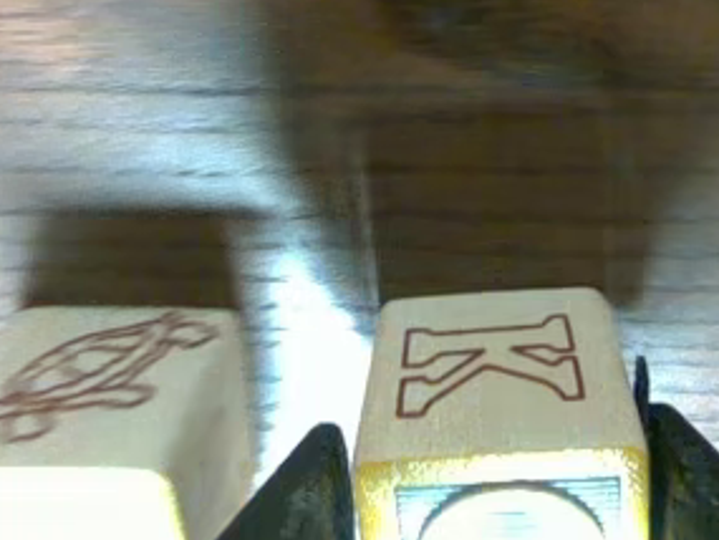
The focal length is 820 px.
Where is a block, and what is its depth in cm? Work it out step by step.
Location: (500, 463)
Endpoints: (356, 465), (647, 465)
Size in pixels = 647 - 356 = 291 px
True size ≈ 2.9 cm
Depth = focal length × true size / size in pixels = 820 × 2.9 / 291 = 8.2 cm
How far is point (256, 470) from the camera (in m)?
0.117
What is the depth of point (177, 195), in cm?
10.1
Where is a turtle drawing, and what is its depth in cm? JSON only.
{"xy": [81, 377], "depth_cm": 9.3}
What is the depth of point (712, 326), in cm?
11.0
